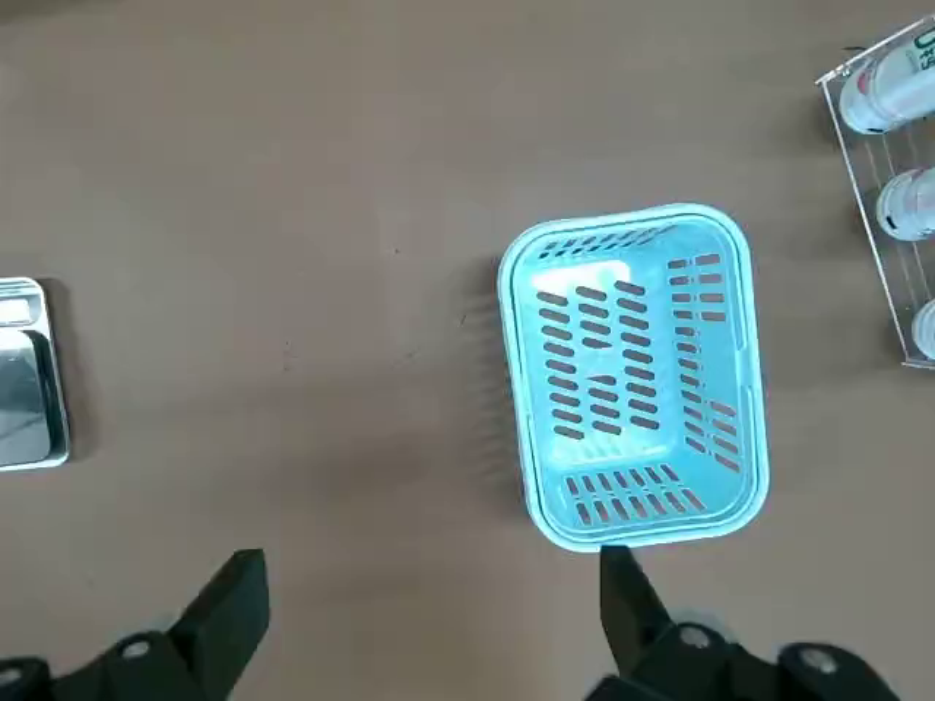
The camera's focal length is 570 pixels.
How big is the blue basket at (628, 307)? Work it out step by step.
True size ≈ 26.6 cm
Edge pixels: (616, 215), (659, 542)
Size in pixels = √((659 - 616)² + (542 - 215)²) = 330 px
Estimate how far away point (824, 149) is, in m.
0.575
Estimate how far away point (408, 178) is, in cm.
58.4
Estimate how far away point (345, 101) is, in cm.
57.8
